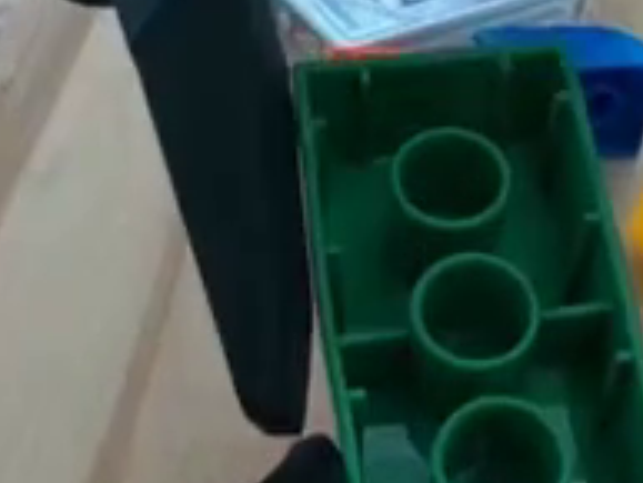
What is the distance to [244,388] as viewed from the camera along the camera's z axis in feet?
0.315

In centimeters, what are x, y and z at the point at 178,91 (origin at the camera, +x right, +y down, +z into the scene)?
(-1.3, -1.4, 10.1)

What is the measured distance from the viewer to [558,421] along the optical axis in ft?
0.354

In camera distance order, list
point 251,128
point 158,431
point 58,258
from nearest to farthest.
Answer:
1. point 251,128
2. point 158,431
3. point 58,258

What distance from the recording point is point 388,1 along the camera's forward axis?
31.9 centimetres

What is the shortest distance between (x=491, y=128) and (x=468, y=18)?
199mm

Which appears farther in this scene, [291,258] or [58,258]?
[58,258]

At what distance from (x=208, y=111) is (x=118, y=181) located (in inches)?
7.56

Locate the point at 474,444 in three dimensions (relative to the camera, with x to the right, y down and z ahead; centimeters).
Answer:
(1.5, 2.0, 10.4)

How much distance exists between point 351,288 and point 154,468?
122 millimetres

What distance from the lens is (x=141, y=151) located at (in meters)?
0.297

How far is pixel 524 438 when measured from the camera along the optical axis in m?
0.102

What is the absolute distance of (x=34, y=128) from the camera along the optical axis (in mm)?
302

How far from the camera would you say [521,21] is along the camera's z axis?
12.79 inches

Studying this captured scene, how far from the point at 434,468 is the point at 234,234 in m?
0.028

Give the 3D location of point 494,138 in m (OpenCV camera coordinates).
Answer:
(0.020, -0.012, 0.125)

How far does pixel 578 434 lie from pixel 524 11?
0.238 metres

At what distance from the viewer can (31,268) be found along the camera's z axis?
0.264 m

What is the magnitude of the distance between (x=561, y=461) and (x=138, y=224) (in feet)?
0.634

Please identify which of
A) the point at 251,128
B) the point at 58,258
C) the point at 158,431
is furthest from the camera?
the point at 58,258

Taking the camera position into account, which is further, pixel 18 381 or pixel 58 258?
pixel 58 258

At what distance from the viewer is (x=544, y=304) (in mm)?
115
